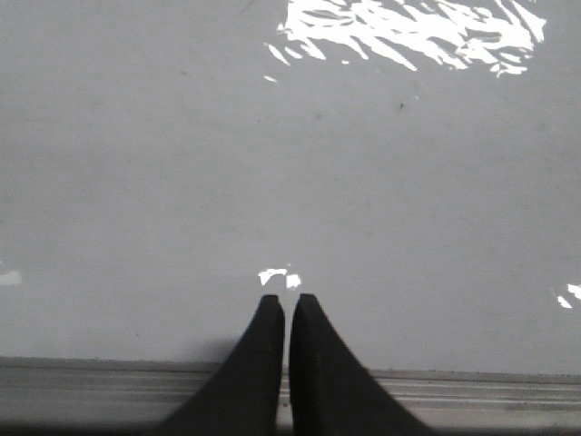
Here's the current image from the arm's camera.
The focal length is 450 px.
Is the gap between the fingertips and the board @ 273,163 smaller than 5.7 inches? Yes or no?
Yes
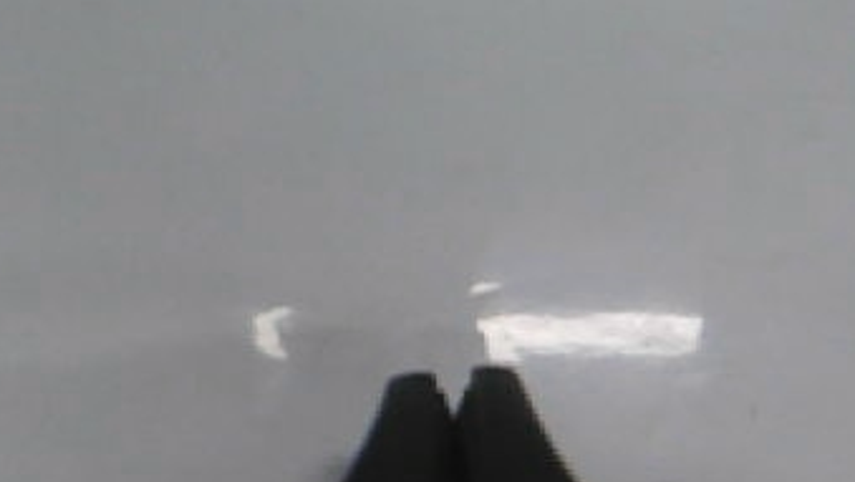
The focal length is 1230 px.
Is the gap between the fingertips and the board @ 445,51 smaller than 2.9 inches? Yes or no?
Yes
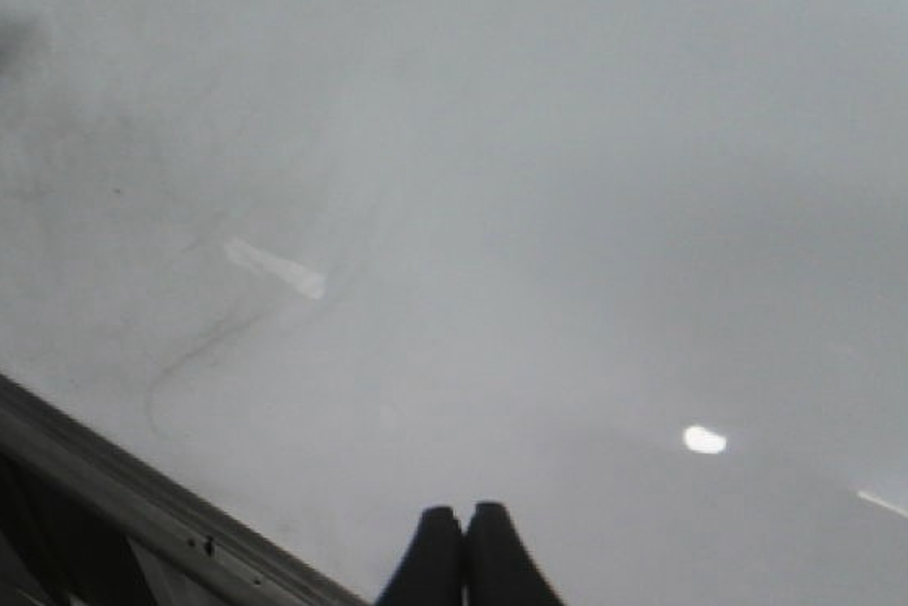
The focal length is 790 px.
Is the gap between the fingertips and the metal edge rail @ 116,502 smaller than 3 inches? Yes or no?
No
